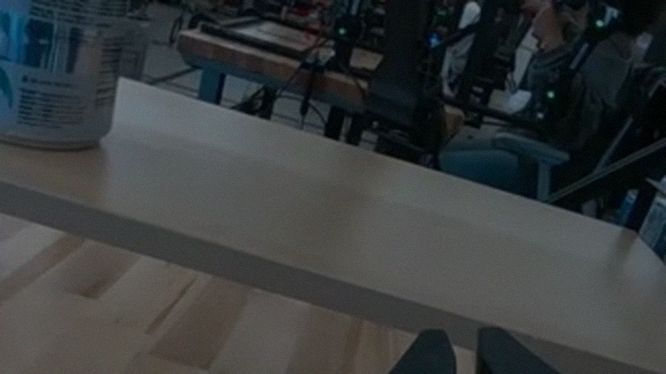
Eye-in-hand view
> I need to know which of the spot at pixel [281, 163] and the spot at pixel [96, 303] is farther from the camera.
the spot at pixel [96, 303]
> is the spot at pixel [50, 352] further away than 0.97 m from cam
no
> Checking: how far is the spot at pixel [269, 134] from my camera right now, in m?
about 0.388 m
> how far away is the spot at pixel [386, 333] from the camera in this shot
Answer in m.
about 0.500 m
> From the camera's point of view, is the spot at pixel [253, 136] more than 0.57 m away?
no
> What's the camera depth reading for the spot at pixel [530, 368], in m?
about 0.084 m
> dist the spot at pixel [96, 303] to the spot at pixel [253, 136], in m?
about 0.171 m
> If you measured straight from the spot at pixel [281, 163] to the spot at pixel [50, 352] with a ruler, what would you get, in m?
about 0.182 m
